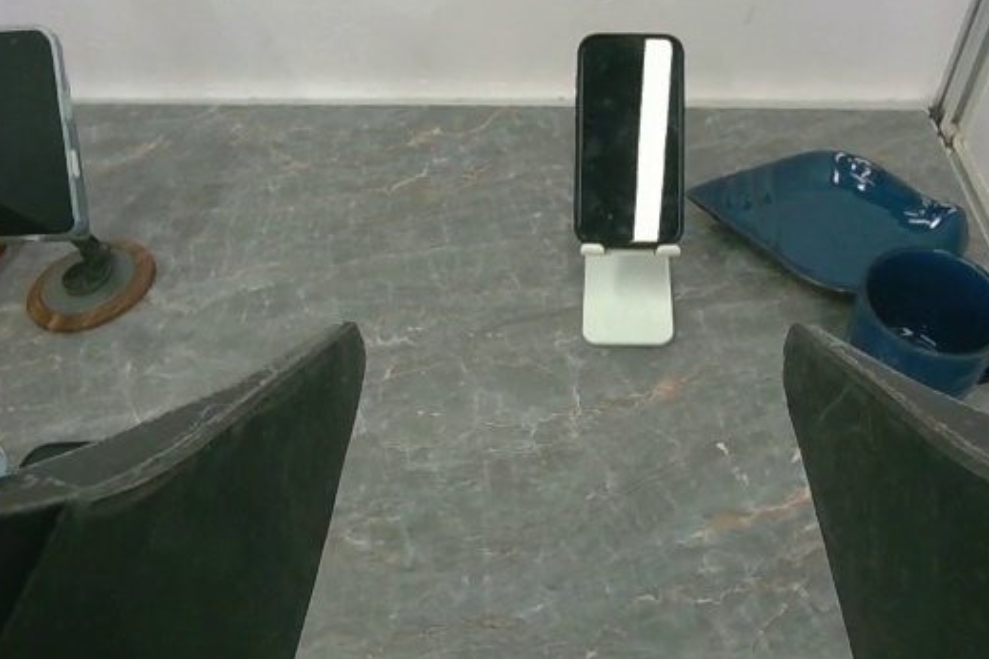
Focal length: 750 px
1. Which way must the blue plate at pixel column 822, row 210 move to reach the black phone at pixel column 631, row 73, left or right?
left
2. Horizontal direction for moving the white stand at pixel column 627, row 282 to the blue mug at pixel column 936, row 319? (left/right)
right
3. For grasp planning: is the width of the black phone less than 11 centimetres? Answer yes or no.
yes
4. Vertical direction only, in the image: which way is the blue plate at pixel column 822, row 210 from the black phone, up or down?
down
